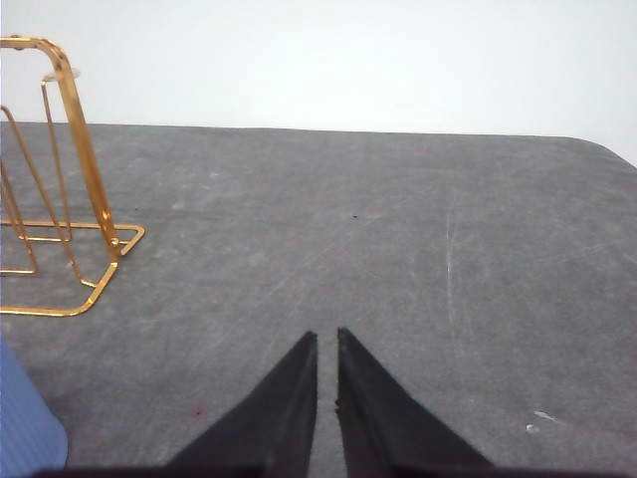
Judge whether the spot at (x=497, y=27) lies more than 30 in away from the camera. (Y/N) N
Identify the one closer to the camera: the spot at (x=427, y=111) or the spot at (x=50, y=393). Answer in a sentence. Between the spot at (x=427, y=111) and the spot at (x=50, y=393), the one that comes first in depth is the spot at (x=50, y=393).
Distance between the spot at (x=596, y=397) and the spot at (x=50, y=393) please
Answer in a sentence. Measured in 3D, the distance from the spot at (x=596, y=397) to the spot at (x=50, y=393) is 13 in.
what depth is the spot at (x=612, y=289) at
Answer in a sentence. In camera coordinates, the spot at (x=612, y=289) has a depth of 14 in.
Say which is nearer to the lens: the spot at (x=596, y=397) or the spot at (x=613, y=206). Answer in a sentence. Between the spot at (x=596, y=397) and the spot at (x=613, y=206), the one that comes first in depth is the spot at (x=596, y=397).
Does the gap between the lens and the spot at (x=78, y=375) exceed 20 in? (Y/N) N
